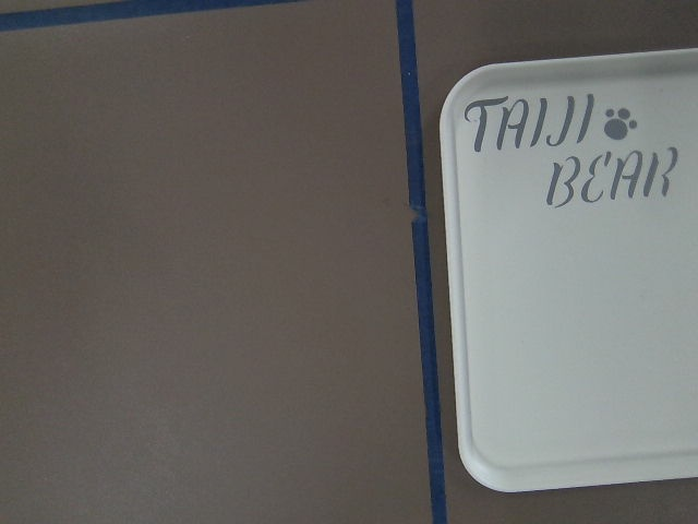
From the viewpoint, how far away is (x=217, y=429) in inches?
13.27

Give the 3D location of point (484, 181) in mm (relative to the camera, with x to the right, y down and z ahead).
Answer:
(83, -51, 313)

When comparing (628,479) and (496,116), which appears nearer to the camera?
(496,116)

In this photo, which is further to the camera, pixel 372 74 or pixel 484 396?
pixel 484 396

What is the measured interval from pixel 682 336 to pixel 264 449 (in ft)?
0.92

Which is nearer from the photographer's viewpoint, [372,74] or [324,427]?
[372,74]

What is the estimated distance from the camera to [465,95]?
305mm

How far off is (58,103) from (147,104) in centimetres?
5.5

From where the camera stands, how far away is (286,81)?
0.31 metres

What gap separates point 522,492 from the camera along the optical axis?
34.0cm

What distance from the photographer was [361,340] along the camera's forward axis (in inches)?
12.93

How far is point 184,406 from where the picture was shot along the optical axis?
1.100 feet

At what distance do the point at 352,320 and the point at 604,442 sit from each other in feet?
0.61

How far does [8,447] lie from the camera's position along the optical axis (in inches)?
13.38

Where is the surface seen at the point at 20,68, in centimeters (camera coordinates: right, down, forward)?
(-20.1, -12.0, 30.7)

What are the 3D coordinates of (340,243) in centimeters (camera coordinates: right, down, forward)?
(-0.5, -1.3, 32.0)

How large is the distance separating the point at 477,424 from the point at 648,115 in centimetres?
22.0

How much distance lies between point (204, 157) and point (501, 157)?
18.2 centimetres

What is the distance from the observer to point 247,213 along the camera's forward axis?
31.8cm

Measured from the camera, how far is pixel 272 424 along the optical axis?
33.6 cm

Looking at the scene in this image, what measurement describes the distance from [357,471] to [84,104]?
11.46 inches
